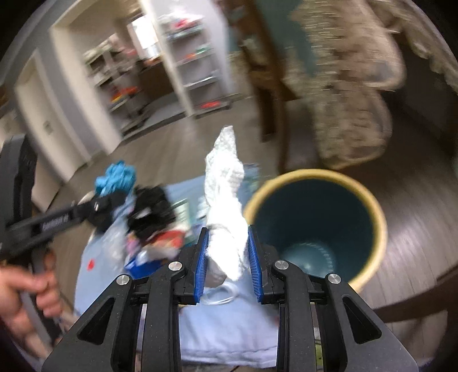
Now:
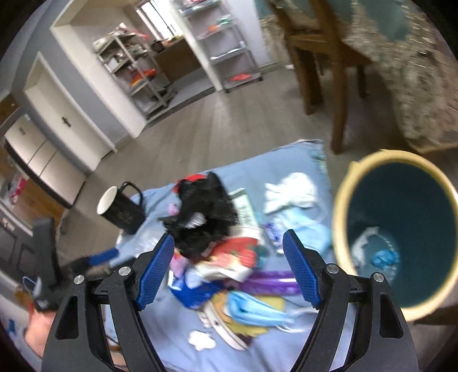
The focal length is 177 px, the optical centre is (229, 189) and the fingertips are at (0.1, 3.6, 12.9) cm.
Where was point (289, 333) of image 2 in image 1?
[208, 304]
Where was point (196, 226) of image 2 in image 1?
[145, 219]
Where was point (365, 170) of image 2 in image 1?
[276, 185]
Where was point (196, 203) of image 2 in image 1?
[145, 201]
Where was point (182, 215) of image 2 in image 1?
[136, 208]
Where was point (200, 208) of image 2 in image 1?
[147, 205]
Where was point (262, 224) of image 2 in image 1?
[195, 225]
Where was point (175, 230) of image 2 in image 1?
[130, 220]
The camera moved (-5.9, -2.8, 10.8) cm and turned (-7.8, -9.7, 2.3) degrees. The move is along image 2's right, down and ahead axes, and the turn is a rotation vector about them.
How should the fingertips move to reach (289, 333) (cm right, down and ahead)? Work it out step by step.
Match in image 1: (208, 304)
Lens distortion: too large to triangulate
Depth by eye: about 15.8 cm
Right of the camera: about 7.6 cm
Down from the camera: about 18.3 cm
Offset = (right, down, depth) - fingertips = (7.6, 18.3, 15.8) - (0.1, 3.6, 12.9) = (7.5, 14.7, 2.9) cm
Between the fingers? no
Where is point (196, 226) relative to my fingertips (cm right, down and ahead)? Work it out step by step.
Match in image 1: (145, 219)
Lens distortion: too large to triangulate
Depth by eye: about 20.7 cm
Right of the camera: about -4.0 cm
Down from the camera: about 4.5 cm
Offset = (right, down, depth) - fingertips = (-4.0, 4.5, 20.7) - (0.1, 3.6, 12.9) = (-4.1, 0.9, 7.8) cm
Between the fingers? no
